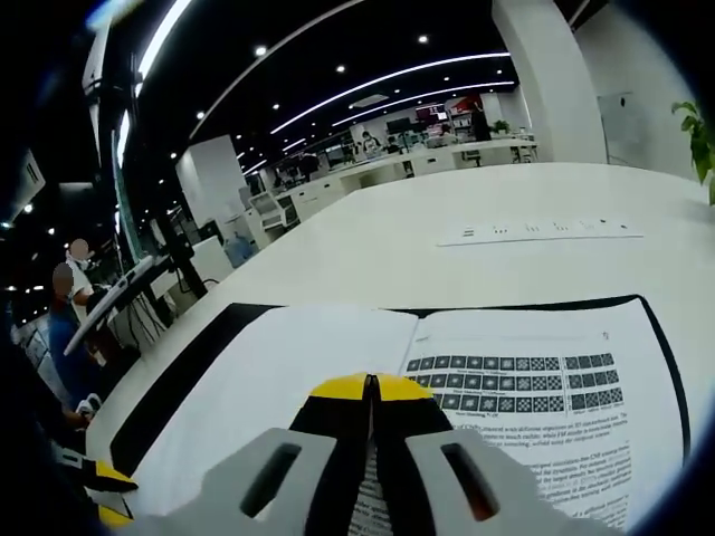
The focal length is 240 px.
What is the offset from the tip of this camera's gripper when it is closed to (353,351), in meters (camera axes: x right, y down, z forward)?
(-0.013, -0.008, 0.032)

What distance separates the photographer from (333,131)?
17.051ft

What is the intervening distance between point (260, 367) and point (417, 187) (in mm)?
615

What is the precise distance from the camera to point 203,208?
3.510 metres

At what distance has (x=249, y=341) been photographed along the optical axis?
212 mm

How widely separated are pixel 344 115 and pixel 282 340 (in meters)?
6.319

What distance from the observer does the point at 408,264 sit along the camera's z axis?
0.259 meters

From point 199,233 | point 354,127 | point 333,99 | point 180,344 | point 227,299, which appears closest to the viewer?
point 180,344

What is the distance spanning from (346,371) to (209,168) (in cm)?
487.6

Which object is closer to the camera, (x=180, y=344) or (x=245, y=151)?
(x=180, y=344)

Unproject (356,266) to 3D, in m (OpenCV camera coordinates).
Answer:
(-0.012, -0.010, 0.294)

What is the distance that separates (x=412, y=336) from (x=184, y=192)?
5.389 m

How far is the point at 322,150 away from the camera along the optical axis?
502.0 cm

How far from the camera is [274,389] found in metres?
0.146

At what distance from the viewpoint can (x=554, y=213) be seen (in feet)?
0.817

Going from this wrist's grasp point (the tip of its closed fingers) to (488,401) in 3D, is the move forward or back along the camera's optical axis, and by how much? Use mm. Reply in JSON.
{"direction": "back", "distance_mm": 35}

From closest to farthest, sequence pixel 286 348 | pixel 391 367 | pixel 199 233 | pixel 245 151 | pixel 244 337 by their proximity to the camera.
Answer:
pixel 391 367
pixel 286 348
pixel 244 337
pixel 199 233
pixel 245 151

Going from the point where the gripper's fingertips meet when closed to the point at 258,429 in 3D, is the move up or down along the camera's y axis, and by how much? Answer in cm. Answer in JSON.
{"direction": "down", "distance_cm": 3.8}

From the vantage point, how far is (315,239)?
1.544 ft

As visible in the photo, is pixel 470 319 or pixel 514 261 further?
pixel 514 261

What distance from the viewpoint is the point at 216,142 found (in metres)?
3.471

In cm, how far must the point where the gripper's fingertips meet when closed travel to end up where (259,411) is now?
8.4

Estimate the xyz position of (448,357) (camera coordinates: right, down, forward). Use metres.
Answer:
(0.047, 0.048, 0.124)

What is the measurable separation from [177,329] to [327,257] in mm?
306

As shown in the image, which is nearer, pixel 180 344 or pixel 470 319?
pixel 470 319

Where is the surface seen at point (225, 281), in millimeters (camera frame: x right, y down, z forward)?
(-301, 17, 437)

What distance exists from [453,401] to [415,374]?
0.029m
